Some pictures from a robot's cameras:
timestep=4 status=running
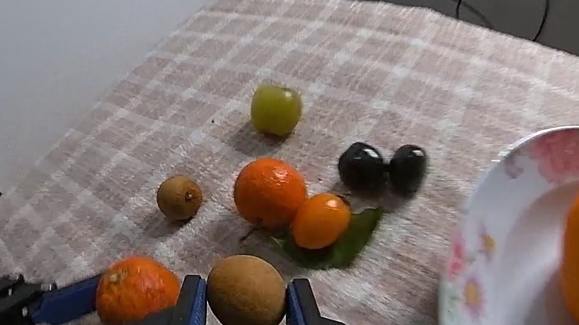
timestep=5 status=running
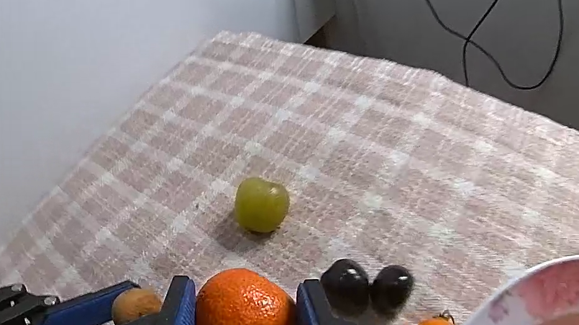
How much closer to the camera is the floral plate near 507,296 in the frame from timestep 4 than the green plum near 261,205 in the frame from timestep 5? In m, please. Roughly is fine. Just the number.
0.09
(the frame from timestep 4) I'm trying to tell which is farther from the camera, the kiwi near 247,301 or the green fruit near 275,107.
green fruit
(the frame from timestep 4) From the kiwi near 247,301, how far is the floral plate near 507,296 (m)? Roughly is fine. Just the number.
0.11
